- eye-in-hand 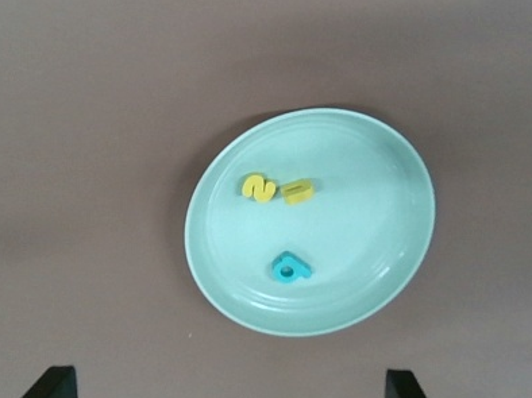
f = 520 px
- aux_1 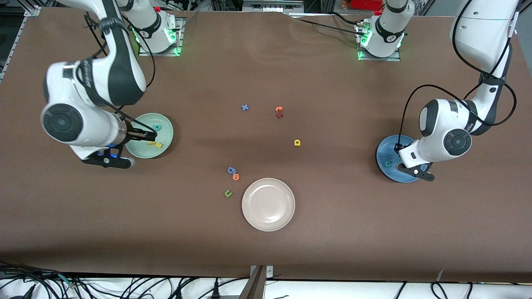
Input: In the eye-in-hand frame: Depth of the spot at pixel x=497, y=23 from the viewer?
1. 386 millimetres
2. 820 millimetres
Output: 1
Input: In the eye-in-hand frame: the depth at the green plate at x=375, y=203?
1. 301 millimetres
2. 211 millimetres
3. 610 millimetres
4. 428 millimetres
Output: 4
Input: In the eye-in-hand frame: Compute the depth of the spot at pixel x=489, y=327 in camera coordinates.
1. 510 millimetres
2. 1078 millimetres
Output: 1
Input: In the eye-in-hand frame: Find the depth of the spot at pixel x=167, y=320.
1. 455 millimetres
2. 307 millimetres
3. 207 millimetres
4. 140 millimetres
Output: 1
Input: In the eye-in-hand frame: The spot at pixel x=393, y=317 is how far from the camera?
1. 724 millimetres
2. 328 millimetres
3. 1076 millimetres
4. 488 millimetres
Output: 4
